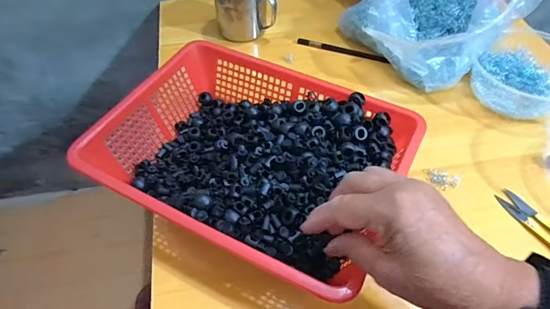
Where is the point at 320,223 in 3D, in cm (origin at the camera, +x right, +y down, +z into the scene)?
(3.4, 5.2, 28.8)

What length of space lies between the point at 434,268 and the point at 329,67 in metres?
0.388

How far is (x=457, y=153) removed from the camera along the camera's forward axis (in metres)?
0.464

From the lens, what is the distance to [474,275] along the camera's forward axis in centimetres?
22.4

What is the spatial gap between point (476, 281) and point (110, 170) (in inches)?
13.83

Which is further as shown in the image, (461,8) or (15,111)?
(15,111)

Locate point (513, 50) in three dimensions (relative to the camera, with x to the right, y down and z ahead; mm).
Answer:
(332, -145, 541)

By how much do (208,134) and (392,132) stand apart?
209mm

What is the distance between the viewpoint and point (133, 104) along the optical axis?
0.422 m

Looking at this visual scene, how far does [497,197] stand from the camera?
0.425 meters

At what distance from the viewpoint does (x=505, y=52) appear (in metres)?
0.537

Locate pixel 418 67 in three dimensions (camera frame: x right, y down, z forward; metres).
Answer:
(0.191, -0.116, 0.513)

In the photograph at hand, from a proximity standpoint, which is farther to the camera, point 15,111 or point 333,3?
point 15,111

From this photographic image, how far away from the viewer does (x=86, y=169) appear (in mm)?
355

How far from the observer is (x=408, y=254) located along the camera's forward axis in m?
0.235

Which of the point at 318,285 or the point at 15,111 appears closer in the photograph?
the point at 318,285

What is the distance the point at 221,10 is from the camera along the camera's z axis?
57.2 centimetres

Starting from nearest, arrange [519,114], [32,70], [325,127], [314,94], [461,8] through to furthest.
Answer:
[325,127] → [314,94] → [519,114] → [461,8] → [32,70]

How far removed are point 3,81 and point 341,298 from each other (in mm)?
790

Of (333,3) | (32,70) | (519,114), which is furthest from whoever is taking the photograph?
(32,70)

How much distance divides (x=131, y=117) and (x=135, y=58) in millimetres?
395

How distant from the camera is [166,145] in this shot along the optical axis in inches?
18.11

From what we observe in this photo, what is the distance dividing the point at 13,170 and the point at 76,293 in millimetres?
349
